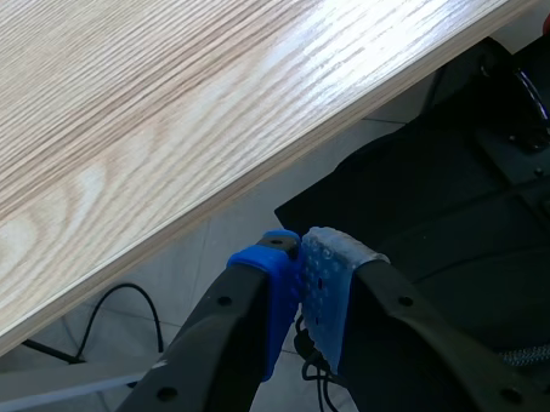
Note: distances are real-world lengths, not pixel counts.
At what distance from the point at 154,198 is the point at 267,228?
0.734 m

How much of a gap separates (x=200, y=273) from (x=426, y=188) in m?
0.611

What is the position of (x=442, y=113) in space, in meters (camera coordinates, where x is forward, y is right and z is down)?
(0.377, 0.130, -0.072)

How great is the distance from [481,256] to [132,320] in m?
0.731

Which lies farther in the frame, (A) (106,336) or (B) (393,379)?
(A) (106,336)

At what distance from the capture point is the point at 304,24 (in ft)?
0.538

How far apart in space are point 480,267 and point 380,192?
9.0cm

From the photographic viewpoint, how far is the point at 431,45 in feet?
0.502

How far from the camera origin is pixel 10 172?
176 mm

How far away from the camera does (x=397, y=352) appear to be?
0.271 ft

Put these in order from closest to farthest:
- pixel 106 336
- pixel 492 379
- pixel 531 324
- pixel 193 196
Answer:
pixel 492 379, pixel 193 196, pixel 531 324, pixel 106 336

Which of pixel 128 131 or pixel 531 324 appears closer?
pixel 128 131

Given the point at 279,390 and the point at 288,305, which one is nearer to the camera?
the point at 288,305

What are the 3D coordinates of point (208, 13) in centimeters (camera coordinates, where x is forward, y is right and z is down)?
(17.3, -2.4, -6.9)

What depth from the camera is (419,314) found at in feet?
0.272

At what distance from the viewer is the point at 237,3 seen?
6.75 inches

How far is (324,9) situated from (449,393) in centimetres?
13.4

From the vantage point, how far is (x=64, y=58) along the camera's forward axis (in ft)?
0.597

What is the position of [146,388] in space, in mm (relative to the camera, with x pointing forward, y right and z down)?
(66, -18, 26)

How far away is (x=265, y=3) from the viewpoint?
6.65 inches

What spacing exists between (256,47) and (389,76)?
4.6 cm

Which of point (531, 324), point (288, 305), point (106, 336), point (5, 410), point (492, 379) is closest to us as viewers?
point (492, 379)

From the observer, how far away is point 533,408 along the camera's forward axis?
0.202ft
